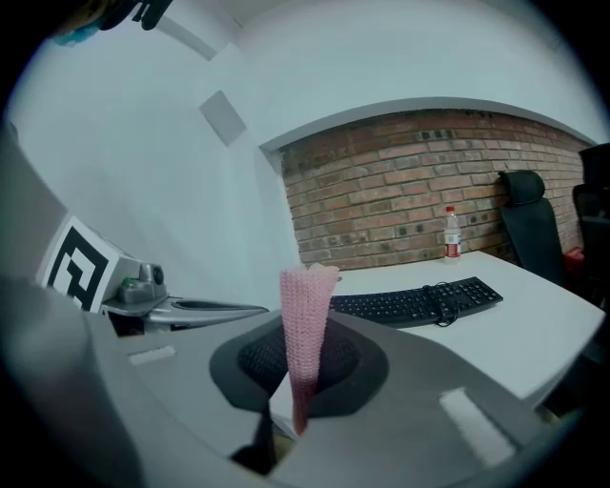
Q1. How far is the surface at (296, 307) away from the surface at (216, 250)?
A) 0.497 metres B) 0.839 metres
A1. A

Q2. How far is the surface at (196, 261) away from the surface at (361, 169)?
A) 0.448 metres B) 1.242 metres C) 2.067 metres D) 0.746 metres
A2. D

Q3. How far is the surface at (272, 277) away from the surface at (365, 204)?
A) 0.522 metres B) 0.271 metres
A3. A

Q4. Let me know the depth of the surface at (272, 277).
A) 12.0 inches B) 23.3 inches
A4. B

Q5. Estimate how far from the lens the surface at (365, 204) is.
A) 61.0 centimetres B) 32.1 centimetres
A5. A

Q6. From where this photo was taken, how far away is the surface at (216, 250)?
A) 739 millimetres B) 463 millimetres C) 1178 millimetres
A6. B

